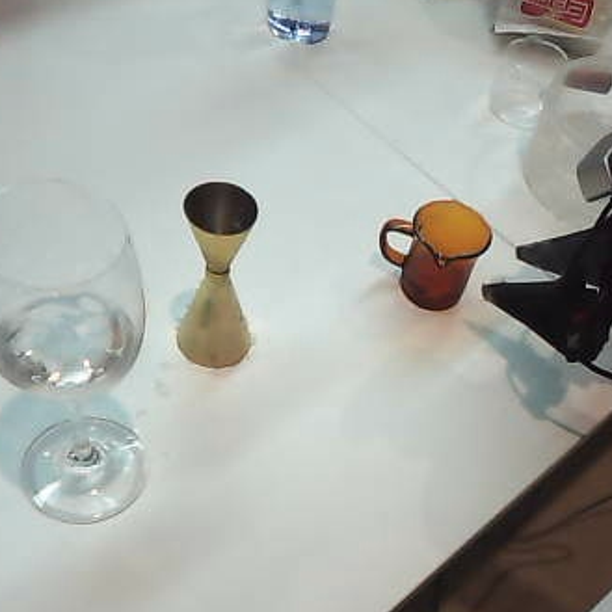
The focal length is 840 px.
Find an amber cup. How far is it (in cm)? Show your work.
Pixel: (451, 235)
Endpoints: (400, 274), (486, 225)
Span in the image = sqrt((486 - 400)^2 + (274 - 225)^2) = 99 px
True span: about 7.2 cm
Distance from the camera = focal length * true span / span in the image = 840 * 7.2 / 99 = 61.1 cm
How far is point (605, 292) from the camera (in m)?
0.542
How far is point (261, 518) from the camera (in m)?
0.529
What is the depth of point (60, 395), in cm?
40.4
